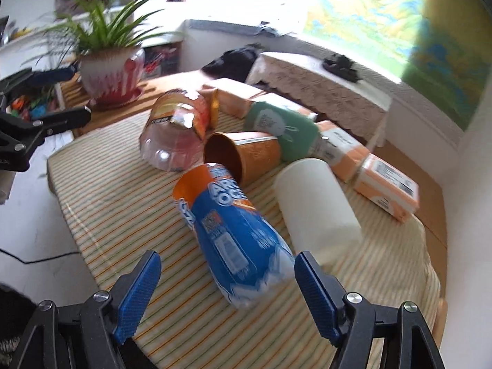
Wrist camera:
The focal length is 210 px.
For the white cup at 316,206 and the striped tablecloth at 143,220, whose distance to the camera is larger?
the striped tablecloth
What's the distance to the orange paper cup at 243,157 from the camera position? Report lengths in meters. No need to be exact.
0.22 m
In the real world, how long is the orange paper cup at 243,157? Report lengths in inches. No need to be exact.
4 in
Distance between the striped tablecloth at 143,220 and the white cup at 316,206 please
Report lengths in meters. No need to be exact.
0.18 m
